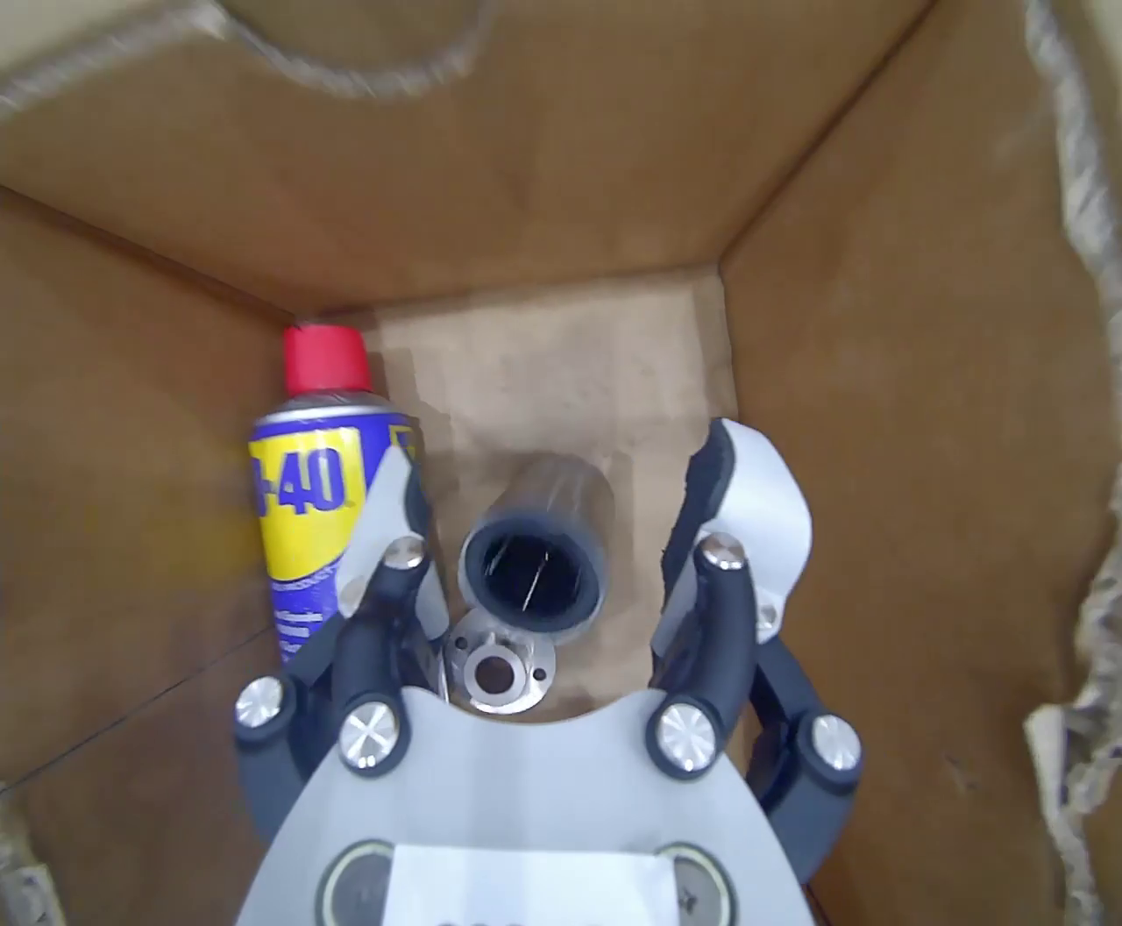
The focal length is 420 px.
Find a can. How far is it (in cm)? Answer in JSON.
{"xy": [317, 454], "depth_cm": 15.3}
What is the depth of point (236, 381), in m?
0.16
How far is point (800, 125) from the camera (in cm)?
11.7
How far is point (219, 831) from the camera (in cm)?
13.0
